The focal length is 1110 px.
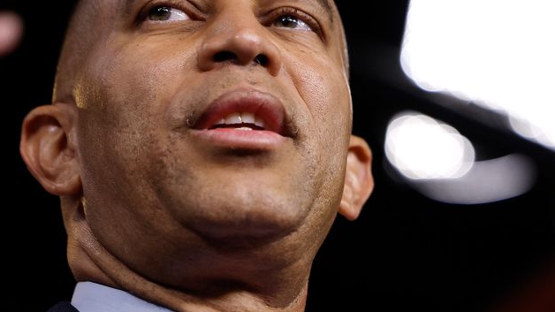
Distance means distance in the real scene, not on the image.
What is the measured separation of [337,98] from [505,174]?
1.41 m

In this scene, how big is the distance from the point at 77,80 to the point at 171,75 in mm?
213

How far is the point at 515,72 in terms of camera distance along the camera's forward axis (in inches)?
113

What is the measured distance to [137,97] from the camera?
1.47 metres

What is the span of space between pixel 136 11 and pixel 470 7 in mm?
1475

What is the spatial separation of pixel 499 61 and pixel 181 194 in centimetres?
167

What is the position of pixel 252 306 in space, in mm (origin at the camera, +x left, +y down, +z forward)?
(34, 202, 1494)

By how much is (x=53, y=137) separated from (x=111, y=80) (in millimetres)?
196

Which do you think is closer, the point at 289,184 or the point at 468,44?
the point at 289,184

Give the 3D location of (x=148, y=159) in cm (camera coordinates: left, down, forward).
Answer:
(17, 0, 143)

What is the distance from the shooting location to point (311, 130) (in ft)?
4.86

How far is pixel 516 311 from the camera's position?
531 millimetres

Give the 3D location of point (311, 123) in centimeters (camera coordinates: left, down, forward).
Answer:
(-5, -4, 149)

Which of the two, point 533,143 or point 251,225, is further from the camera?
point 533,143

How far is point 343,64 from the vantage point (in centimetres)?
177

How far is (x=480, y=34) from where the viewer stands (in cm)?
290

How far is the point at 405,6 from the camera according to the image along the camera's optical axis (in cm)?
291

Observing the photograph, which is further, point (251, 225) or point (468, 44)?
point (468, 44)

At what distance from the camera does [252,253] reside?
1.45 meters

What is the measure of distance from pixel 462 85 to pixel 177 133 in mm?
1571

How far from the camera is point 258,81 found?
1450 millimetres
